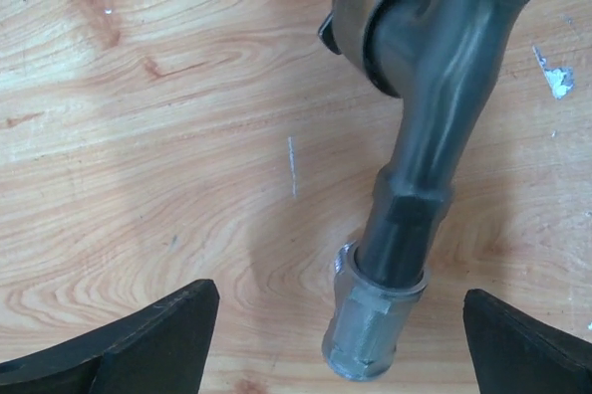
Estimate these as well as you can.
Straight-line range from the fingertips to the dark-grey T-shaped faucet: nine centimetres.
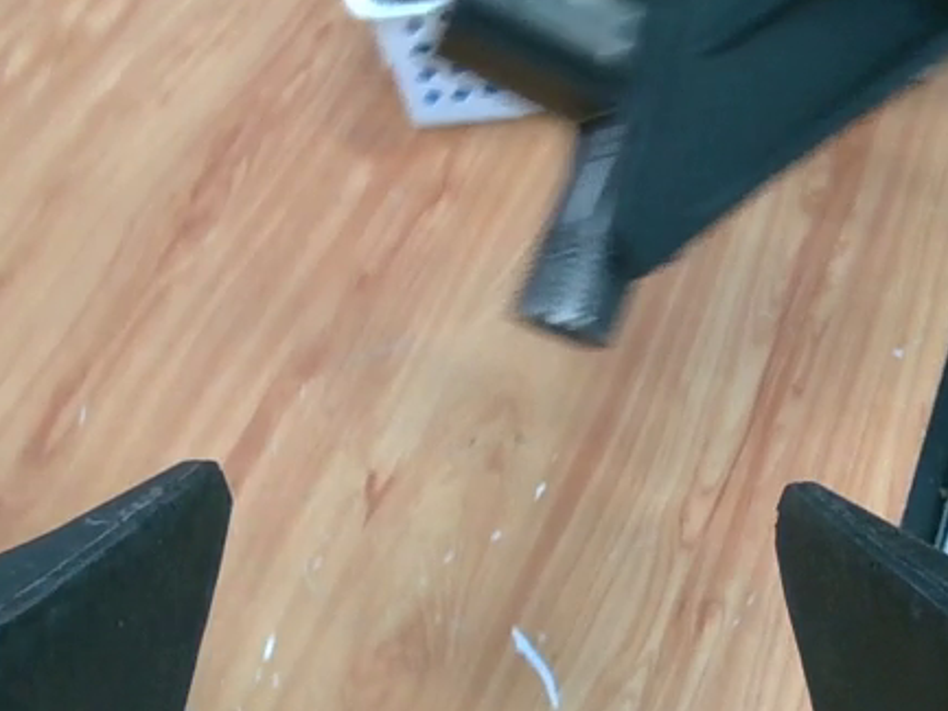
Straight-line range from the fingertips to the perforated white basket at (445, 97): thirty-seven centimetres.
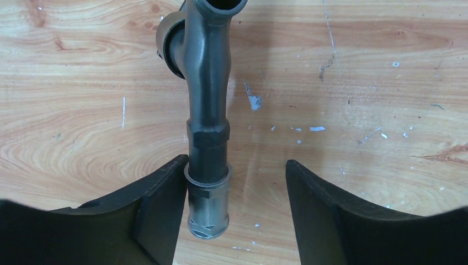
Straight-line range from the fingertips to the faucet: nine centimetres.
